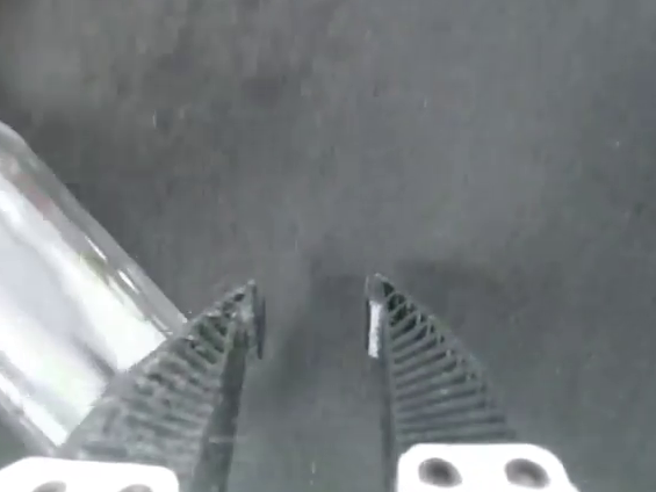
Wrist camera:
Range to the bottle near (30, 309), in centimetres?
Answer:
About 14.5 cm from the camera.
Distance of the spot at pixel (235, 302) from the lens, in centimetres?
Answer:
Looks like 12.2 cm.
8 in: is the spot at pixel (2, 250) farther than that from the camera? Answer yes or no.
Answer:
no
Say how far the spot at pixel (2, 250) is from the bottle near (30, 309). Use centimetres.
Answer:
I get 1.8 cm.
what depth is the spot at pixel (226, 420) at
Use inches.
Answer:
I'd estimate 4.0 in.
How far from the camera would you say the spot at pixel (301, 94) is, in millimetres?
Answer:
Somewhere near 141 mm.
